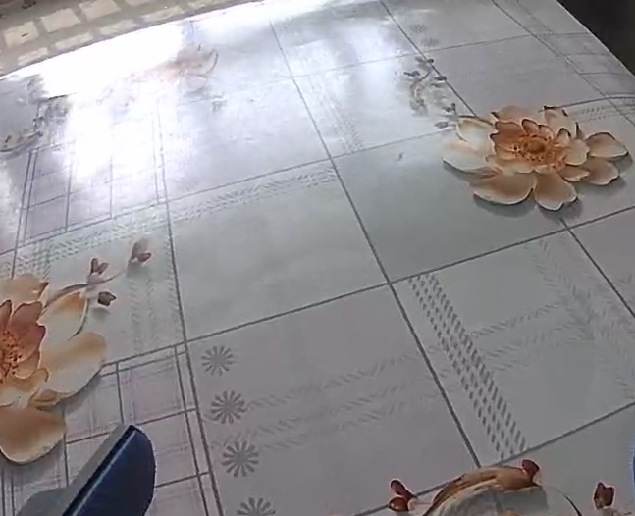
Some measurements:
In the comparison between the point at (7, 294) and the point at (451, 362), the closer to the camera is the point at (451, 362).
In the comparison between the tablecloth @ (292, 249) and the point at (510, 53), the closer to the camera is the tablecloth @ (292, 249).
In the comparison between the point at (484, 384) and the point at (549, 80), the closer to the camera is the point at (484, 384).
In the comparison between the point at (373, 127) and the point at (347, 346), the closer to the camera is the point at (347, 346).
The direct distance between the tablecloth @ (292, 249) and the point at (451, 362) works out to 10.0 centimeters.
